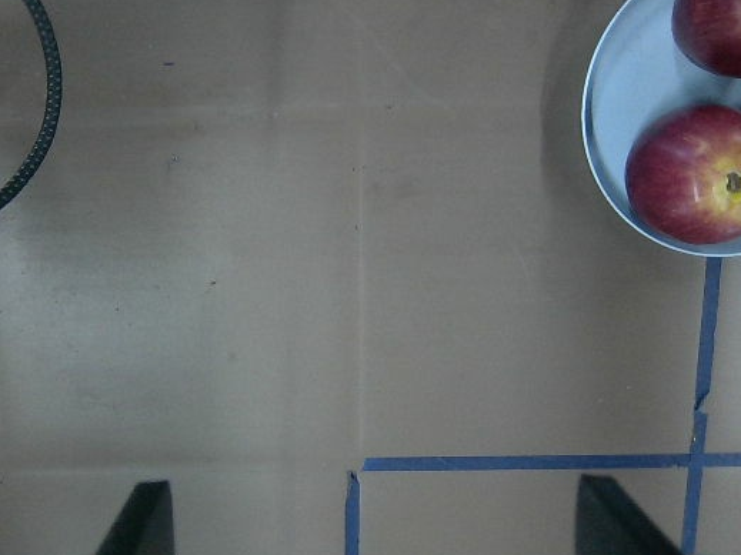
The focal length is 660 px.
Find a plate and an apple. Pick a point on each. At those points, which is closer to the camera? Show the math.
Plate: pixel (640, 77), depth: about 40.9 cm
Apple: pixel (700, 169), depth: about 35.5 cm
Depths: 35.5 < 40.9
Closer to the camera: apple
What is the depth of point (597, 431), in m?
0.449
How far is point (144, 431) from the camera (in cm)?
45.0
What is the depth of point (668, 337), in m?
0.439
